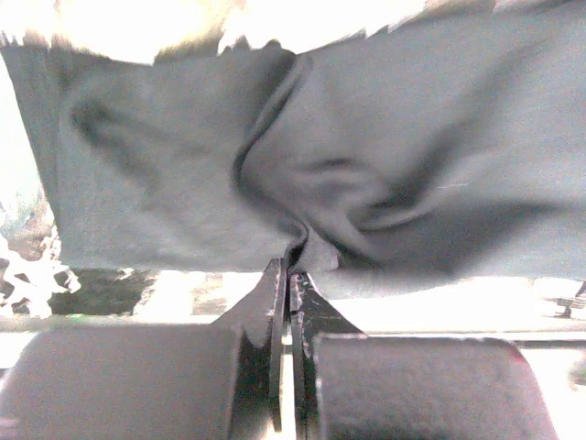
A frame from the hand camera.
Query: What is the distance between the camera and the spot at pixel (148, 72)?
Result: 17.1 centimeters
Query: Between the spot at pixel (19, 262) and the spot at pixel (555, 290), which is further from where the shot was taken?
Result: the spot at pixel (555, 290)
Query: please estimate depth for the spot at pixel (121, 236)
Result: 21.6 centimeters
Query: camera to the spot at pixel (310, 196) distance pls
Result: 22.0 centimeters
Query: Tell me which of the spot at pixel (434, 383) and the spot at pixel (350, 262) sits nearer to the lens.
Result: the spot at pixel (434, 383)
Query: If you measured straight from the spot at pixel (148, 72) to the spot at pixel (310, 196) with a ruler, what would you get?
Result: 11.0 centimeters
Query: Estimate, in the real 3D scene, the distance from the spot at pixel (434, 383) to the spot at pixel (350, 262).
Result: 21.8 centimeters
